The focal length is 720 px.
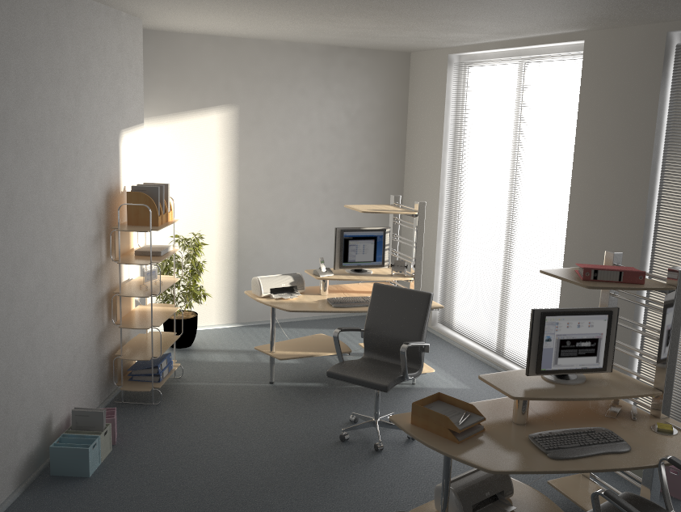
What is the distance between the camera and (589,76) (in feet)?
17.8

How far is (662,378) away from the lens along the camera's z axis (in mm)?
3835

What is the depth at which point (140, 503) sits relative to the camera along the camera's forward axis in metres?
4.26

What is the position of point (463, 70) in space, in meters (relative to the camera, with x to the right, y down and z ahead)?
(1.23, -1.85, 7.11)

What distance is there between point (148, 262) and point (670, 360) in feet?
12.0

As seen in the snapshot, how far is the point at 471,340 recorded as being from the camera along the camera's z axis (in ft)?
23.6

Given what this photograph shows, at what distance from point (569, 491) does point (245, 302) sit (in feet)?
14.3

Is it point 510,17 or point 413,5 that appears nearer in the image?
point 413,5

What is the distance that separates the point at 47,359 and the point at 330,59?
440cm

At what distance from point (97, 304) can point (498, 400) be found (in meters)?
3.07

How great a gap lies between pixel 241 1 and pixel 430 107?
330 cm

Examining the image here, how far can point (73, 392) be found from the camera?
5.08 m

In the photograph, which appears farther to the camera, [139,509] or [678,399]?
[678,399]

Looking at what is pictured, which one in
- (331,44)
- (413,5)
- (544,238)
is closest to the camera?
(413,5)

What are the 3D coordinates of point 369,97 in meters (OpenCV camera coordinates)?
(0.32, -1.74, 7.86)

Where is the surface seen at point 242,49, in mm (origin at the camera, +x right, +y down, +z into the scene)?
(-980, -2070, 7224)

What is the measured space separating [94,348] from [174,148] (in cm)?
249

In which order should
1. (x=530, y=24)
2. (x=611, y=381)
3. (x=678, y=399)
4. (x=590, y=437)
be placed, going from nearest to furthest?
(x=590, y=437)
(x=611, y=381)
(x=678, y=399)
(x=530, y=24)

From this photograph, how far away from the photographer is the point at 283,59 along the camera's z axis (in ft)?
24.3

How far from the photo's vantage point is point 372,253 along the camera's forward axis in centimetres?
640

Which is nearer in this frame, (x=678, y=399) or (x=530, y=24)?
(x=678, y=399)

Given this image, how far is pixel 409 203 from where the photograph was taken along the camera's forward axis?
8128mm

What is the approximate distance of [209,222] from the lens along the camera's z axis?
7.44m
